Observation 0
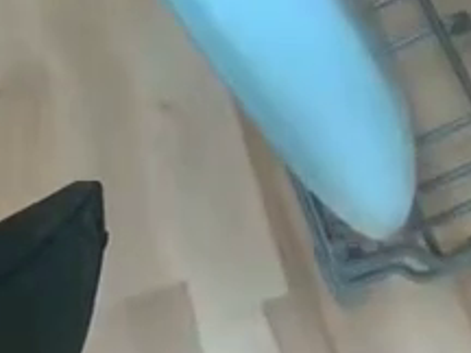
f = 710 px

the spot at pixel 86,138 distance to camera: 0.358 m
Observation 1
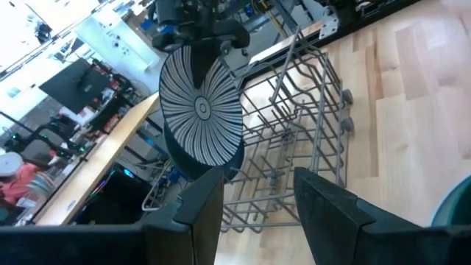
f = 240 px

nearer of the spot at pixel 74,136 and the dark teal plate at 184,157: the dark teal plate at 184,157
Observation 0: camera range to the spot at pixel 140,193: 0.345 m
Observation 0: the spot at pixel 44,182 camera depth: 0.355 m
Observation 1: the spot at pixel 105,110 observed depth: 2.721 m
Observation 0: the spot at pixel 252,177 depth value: 0.337 m
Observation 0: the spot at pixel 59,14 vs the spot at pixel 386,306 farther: the spot at pixel 59,14
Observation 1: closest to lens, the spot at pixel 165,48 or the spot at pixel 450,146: the spot at pixel 450,146
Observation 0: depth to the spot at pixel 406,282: 0.311 m
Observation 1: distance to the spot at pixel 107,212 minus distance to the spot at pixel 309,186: 2.018 m
